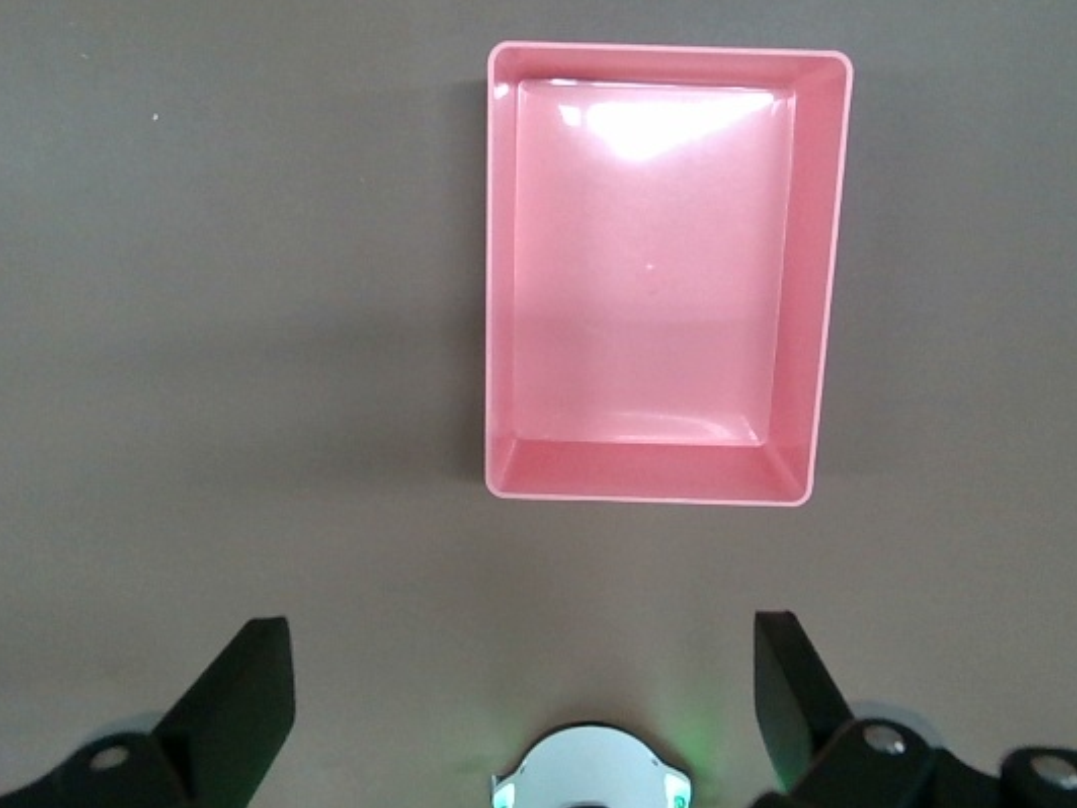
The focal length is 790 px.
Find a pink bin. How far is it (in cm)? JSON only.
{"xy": [652, 258], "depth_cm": 64.0}
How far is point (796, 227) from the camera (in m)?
0.61
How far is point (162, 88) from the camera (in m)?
0.62
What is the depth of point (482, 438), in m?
0.68
